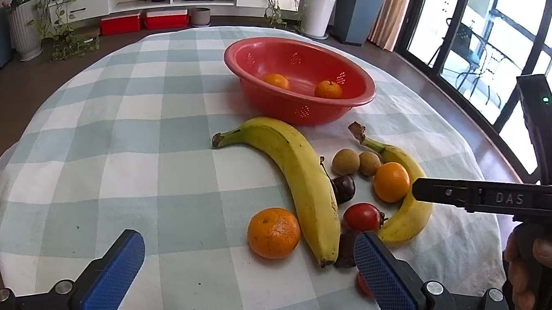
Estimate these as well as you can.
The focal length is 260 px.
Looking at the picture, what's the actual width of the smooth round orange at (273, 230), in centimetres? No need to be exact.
4 cm
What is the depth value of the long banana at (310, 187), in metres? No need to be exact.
0.20 m
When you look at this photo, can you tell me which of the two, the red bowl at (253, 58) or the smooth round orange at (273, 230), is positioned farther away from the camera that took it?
the red bowl
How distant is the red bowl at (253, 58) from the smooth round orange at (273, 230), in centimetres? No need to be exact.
27 cm
